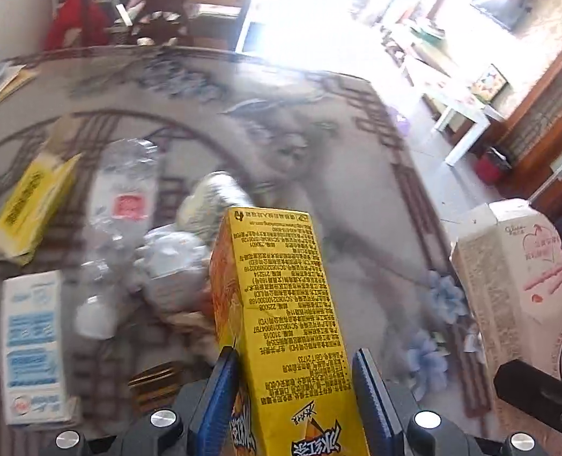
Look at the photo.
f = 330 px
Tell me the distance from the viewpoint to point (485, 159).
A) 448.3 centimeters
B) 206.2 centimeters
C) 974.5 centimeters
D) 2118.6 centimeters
B)
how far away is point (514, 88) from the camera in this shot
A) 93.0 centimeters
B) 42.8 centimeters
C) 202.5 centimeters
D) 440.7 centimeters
C)
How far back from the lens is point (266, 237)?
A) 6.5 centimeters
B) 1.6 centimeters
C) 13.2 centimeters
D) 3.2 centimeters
C)
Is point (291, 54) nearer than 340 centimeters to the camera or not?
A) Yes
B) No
A)
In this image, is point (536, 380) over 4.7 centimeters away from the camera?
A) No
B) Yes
B)
